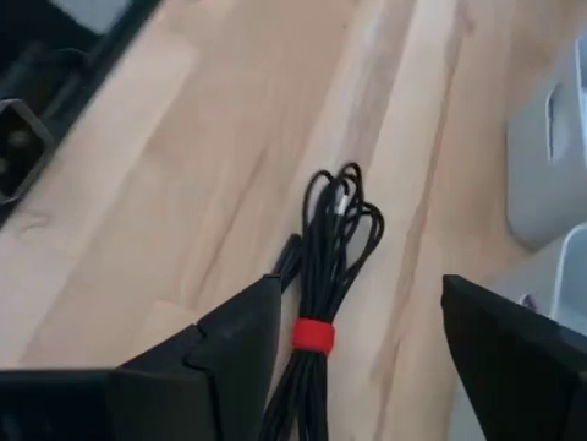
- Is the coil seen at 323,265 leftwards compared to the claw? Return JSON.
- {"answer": true}
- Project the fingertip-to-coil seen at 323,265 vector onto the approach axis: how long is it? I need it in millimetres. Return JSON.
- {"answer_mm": 106}
